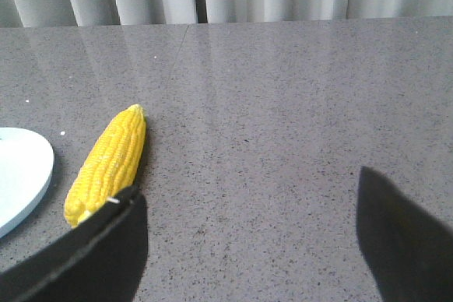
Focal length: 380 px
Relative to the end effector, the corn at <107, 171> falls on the left.
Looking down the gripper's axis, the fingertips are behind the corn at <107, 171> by two hundred fifteen millimetres.
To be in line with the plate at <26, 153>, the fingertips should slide two hundred fifty-seven millimetres to the left.
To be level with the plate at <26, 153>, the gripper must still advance two hundred ninety-six millimetres.
